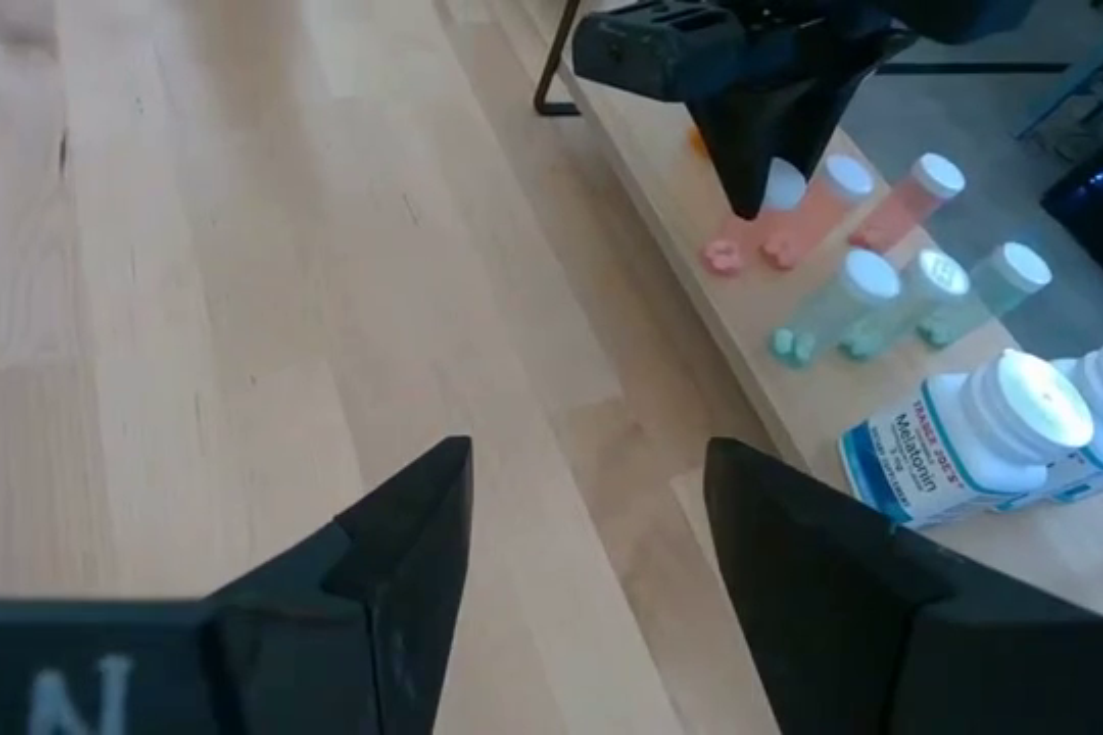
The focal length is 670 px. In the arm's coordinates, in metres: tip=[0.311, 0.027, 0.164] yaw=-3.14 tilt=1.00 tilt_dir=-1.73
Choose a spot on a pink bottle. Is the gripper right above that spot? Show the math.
Pink bottle: pixel (842, 182)
Where the gripper would land: (431, 683)
Error right in the image ≈ 0.164 m
Error up in the image ≈ 0.208 m
Image right, in the arm's axes = (cos(yaw), sin(yaw)) = (cos(-3.14), sin(-3.14)) = (-1.000, -0.002)
Image up, in the arm's axes = (-sin(yaw), cos(yaw)) = (0.002, -1.000)
Move = error right × image right + error up × image up = 0.164 × (-1.000, -0.002) + 0.208 × (0.002, -1.000) = (-0.164, -0.208) m
Goal = tip + move = (0.311, 0.027) + (-0.164, -0.208) = (0.147, -0.181) m
Distance to move = √((-0.164)² + (-0.208)²) = 0.265 m
Lined up (within 0.02 m)? 0.265 ≥ 0.02, so no
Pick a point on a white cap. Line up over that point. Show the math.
White cap: pixel (938, 174)
Where the gripper would land: (431, 683)
Error right in the image ≈ 0.232 m
Error up in the image ≈ 0.237 m
Image right, in the arm's axes = (cos(yaw), sin(yaw)) = (cos(-3.14), sin(-3.14)) = (-1.000, -0.002)
Image up, in the arm's axes = (-sin(yaw), cos(yaw)) = (0.002, -1.000)
Move = error right × image right + error up × image up = 0.232 × (-1.000, -0.002) + 0.237 × (0.002, -1.000) = (-0.232, -0.237) m
Goal = tip + move = (0.311, 0.027) + (-0.232, -0.237) = (0.079, -0.210) m
Distance to move = √((-0.232)² + (-0.237)²) = 0.332 m
Already lined up (within 0.02 m)? 0.332 ≥ 0.02, so no
